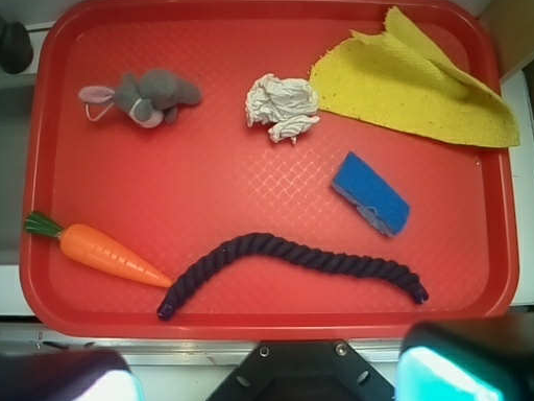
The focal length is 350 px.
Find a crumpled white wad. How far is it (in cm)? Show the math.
Pixel: (282, 105)
Edge pixels: (245, 107), (317, 111)
Apparent size = sqrt((317 - 245)^2 + (111 - 107)^2) = 72 px
True size ≈ 5.4 cm
Depth = focal length * true size / apparent size = 350 * 5.4 / 72 = 26.3 cm
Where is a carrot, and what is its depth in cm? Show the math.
Pixel: (107, 251)
Edge pixels: (27, 216), (168, 286)
Apparent size = sqrt((168 - 27)^2 + (286 - 216)^2) = 157 px
True size ≈ 12.6 cm
Depth = focal length * true size / apparent size = 350 * 12.6 / 157 = 28.1 cm
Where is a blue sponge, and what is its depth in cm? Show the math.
Pixel: (372, 194)
Edge pixels: (340, 166), (403, 228)
Apparent size = sqrt((403 - 340)^2 + (228 - 166)^2) = 88 px
True size ≈ 7.1 cm
Depth = focal length * true size / apparent size = 350 * 7.1 / 88 = 28.2 cm
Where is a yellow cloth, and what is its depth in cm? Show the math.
Pixel: (404, 83)
Edge pixels: (330, 50), (500, 97)
Apparent size = sqrt((500 - 330)^2 + (97 - 50)^2) = 176 px
True size ≈ 14.3 cm
Depth = focal length * true size / apparent size = 350 * 14.3 / 176 = 28.4 cm
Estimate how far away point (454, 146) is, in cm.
28.7
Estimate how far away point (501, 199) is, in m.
0.276
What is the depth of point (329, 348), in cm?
25.5
